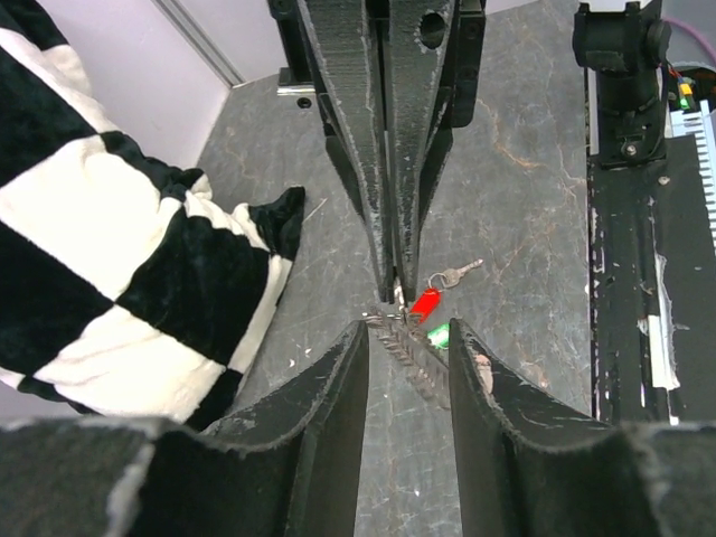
(1) Which is closer to the camera if you compare pixel (613, 421) and pixel (305, 152)? Answer in a sentence.
Solution: Between pixel (613, 421) and pixel (305, 152), the one that comes first in depth is pixel (613, 421).
(2) Along the optical axis, what's the offset from pixel (299, 461) to pixel (144, 43) (inches)? A rough figure will do. Answer in a sentence.
Solution: With pixel (299, 461) set to zero depth, pixel (144, 43) sits at 34 in.
(3) How far away from the viewer does pixel (491, 391) sit (inches)? A rough figure will do. Answer in a sentence.
Solution: The estimated depth of pixel (491, 391) from the camera is 3 in.
(4) Can you tell how far pixel (66, 347) is from the camera (inches)? A rough figure will do. Answer in a sentence.
Solution: Pixel (66, 347) lies at roughly 21 in from the camera.
(5) Depth reading at pixel (505, 182) (inches)? A rough figure will do. Answer in a sentence.
Solution: Pixel (505, 182) is at a depth of 23 in.
